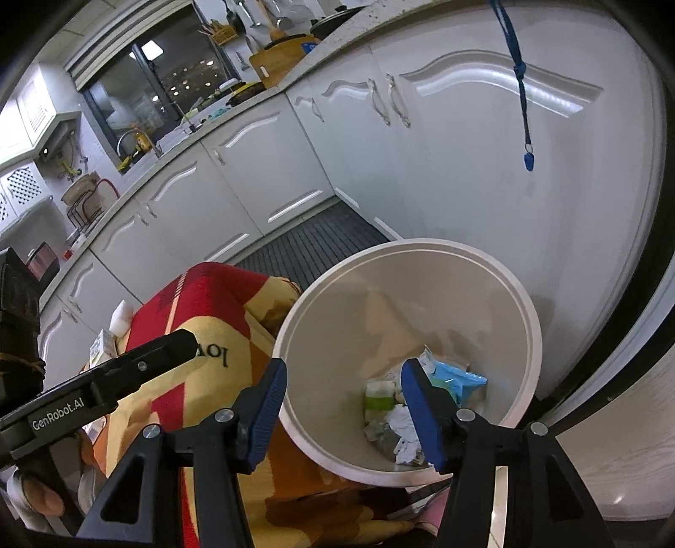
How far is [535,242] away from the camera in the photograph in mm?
266

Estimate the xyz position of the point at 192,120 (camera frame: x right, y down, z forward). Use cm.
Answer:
(-94.9, -115.4, 117.6)

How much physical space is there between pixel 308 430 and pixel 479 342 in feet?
0.832

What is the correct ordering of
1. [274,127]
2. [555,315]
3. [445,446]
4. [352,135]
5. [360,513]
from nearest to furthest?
[445,446] → [555,315] → [360,513] → [352,135] → [274,127]

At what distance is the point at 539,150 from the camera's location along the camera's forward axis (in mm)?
178

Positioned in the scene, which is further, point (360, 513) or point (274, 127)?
point (274, 127)

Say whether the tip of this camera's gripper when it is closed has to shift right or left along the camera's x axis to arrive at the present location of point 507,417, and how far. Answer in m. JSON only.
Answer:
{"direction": "right", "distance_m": 0.120}

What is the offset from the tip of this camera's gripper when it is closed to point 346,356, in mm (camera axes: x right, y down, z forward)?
(9, 47, 245)

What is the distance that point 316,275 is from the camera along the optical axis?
1.065 meters

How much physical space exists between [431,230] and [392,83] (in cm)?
34.3

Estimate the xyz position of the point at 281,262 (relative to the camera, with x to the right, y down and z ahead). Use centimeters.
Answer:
(-28.4, -18.1, 123.8)

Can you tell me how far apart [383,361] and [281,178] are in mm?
1136

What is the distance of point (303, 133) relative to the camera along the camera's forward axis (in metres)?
1.100

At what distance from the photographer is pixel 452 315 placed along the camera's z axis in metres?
0.340

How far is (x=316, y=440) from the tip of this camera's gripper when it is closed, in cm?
11.8

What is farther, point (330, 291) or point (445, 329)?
point (445, 329)

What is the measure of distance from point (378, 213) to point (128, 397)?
34.76 inches

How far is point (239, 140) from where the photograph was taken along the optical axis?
3.332 ft

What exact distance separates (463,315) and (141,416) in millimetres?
407

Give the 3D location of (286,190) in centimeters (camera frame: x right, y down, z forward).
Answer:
(-28.2, -57.8, 127.2)

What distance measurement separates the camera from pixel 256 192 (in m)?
1.223

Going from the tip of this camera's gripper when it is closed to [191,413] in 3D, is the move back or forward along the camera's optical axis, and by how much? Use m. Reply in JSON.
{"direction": "forward", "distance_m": 0.046}

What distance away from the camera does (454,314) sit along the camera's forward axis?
33.8 cm

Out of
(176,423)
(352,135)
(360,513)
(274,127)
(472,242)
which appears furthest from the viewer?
(274,127)

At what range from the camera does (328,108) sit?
2.130 ft

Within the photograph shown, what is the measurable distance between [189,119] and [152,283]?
3.546 feet

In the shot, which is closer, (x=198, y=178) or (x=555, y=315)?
(x=555, y=315)
